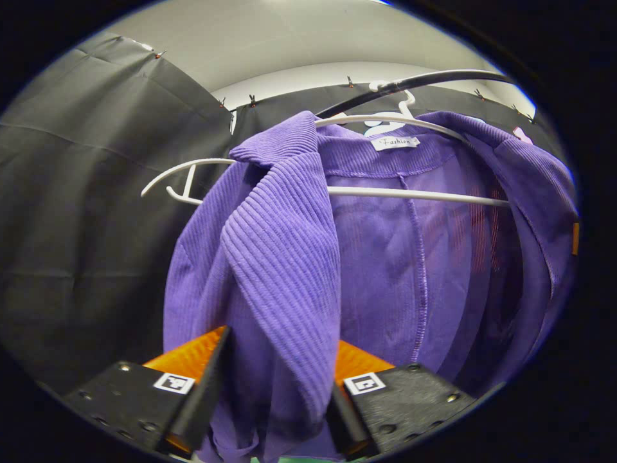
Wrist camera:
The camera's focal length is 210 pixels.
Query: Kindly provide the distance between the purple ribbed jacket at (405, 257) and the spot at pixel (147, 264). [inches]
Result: 25 inches
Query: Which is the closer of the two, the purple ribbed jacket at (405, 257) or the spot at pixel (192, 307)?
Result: the spot at pixel (192, 307)
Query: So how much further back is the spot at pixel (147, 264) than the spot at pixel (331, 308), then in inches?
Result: 14 inches
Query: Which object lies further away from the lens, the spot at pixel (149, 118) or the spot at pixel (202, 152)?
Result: the spot at pixel (202, 152)
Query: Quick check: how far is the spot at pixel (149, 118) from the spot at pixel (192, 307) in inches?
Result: 29 inches
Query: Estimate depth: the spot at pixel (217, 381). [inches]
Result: 3 inches
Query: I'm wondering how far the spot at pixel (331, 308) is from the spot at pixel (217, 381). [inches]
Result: 3 inches
